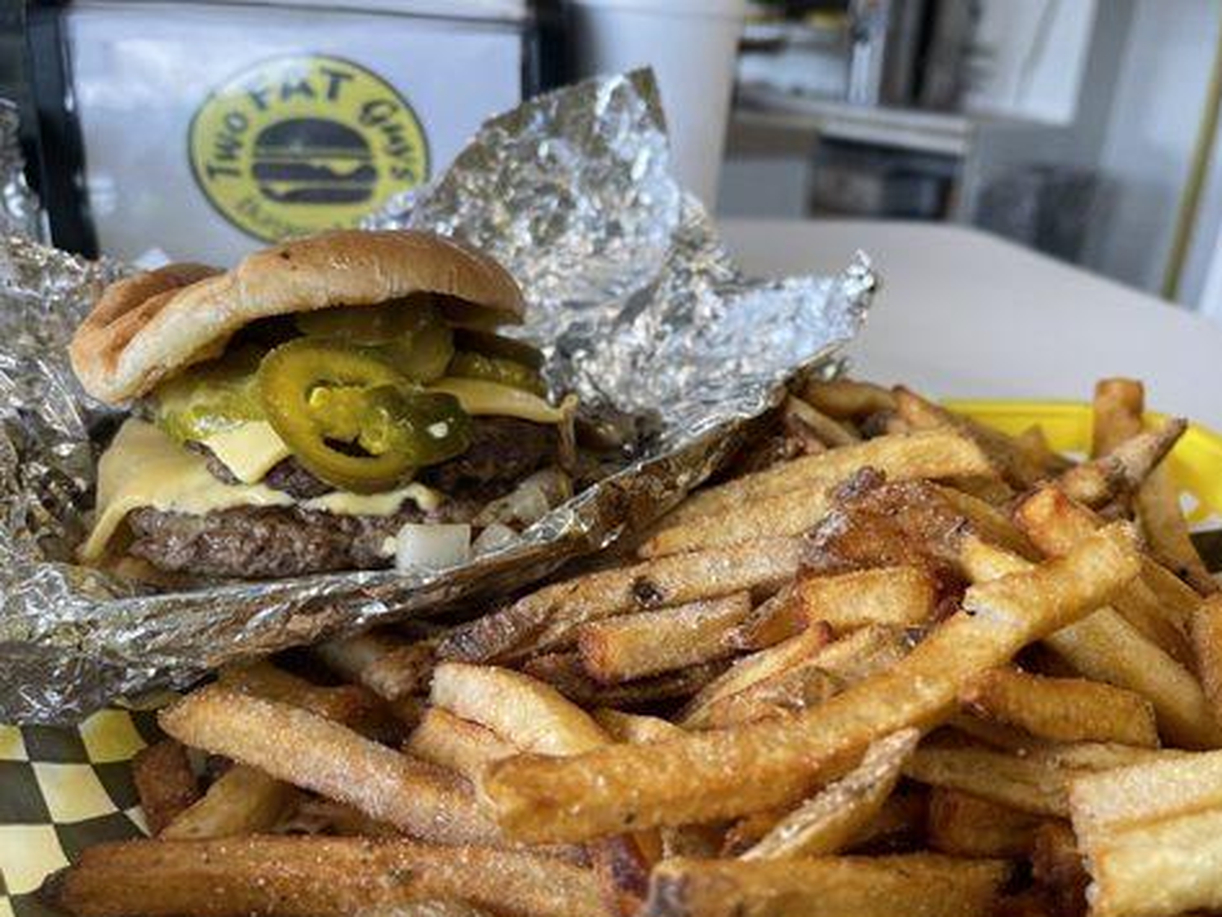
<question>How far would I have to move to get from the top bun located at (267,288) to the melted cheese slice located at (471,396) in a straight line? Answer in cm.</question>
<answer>6 cm.</answer>
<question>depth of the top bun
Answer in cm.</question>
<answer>40 cm.</answer>
